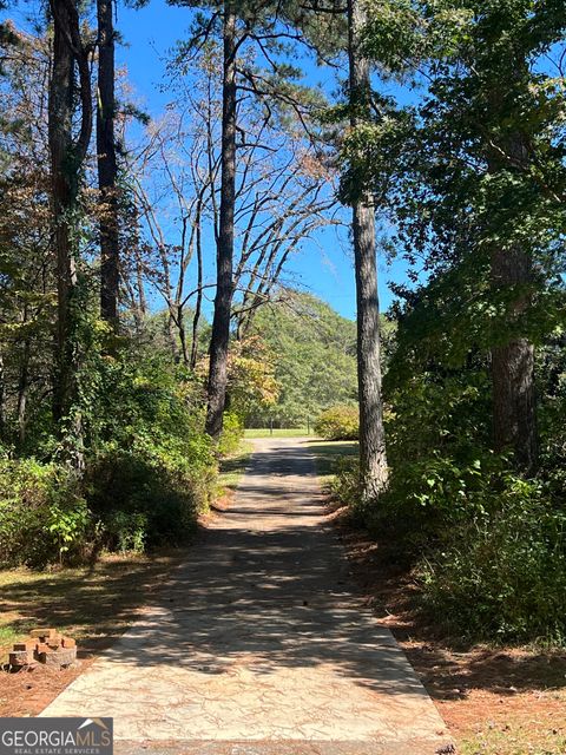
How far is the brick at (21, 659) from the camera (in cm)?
483.2
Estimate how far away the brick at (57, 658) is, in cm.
487.5
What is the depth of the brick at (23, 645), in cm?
492.6
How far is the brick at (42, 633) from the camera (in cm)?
518.8
